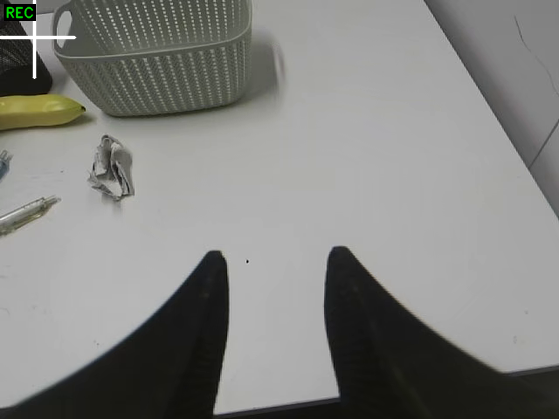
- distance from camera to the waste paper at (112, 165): 431 mm.
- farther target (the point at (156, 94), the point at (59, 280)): The point at (156, 94).
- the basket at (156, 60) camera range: 422 mm.
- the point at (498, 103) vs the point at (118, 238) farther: The point at (498, 103).
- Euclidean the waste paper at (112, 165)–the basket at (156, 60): 113 mm.
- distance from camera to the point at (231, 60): 441 mm.
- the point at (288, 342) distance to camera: 328 mm.
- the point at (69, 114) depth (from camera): 480 mm.
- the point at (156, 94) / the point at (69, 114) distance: 106 mm.
